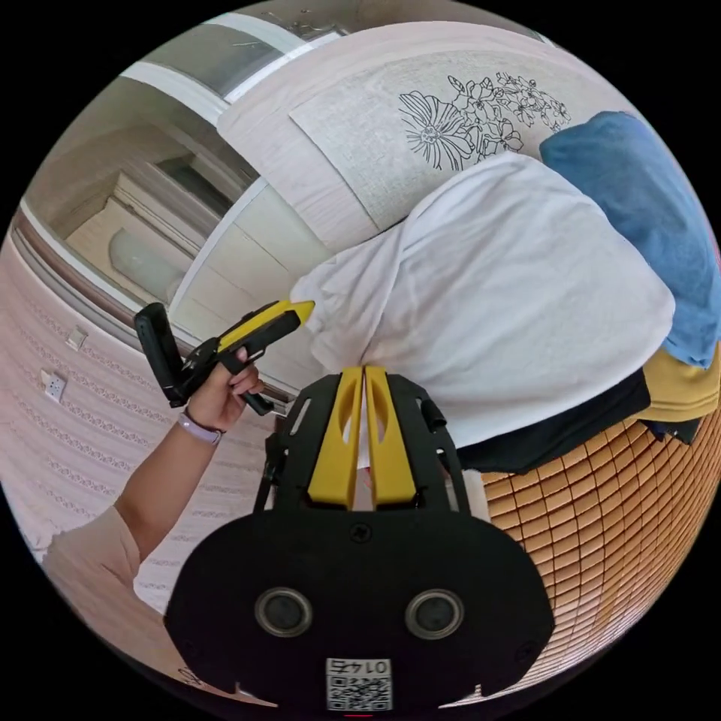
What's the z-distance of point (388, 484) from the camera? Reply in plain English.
Point (388, 484) sits about 6.0 cm away.
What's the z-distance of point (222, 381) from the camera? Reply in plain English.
Point (222, 381) sits about 19.4 cm away.
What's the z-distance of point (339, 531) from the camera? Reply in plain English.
Point (339, 531) sits about 4.4 cm away.
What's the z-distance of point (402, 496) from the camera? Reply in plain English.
Point (402, 496) sits about 5.7 cm away.
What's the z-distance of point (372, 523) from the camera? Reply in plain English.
Point (372, 523) sits about 4.6 cm away.
